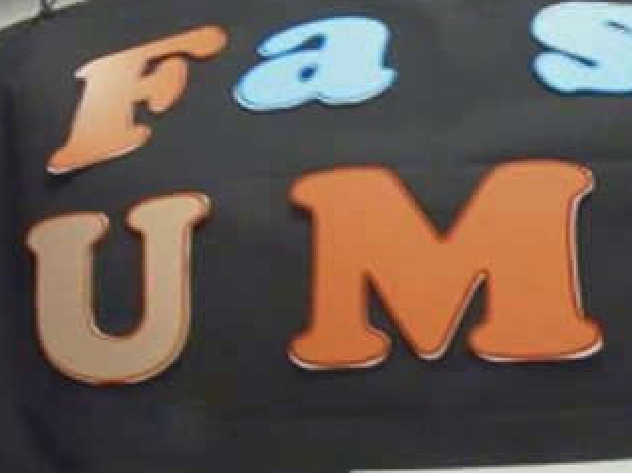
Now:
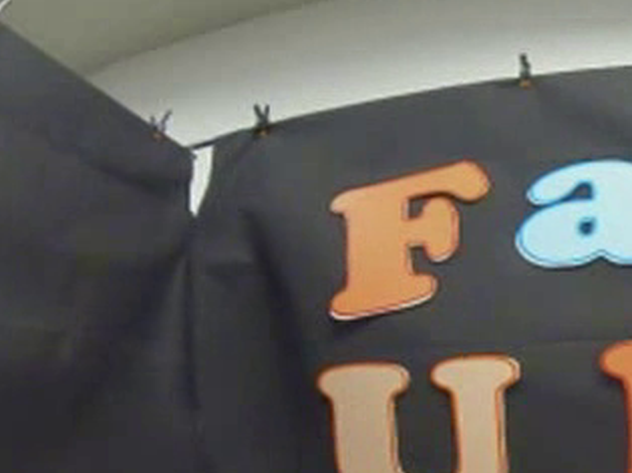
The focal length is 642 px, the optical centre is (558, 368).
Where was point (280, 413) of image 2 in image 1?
[2, 282]
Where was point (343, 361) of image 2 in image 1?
[52, 214]
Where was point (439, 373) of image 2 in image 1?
[134, 215]
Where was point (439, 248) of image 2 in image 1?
[161, 100]
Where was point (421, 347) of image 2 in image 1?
[125, 194]
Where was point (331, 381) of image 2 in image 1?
[38, 235]
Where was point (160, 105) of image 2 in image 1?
out of view
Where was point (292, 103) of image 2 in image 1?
out of view
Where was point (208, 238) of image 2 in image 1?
out of view
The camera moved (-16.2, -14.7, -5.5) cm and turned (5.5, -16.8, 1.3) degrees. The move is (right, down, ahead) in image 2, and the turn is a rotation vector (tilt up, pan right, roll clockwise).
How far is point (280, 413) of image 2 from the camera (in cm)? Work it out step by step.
In image 1: (2, 282)
Lens distortion: too large to triangulate
Estimated depth: about 106.1 cm
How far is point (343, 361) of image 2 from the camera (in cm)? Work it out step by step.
In image 1: (52, 214)
Lens distortion: too large to triangulate
Estimated depth: about 99.8 cm
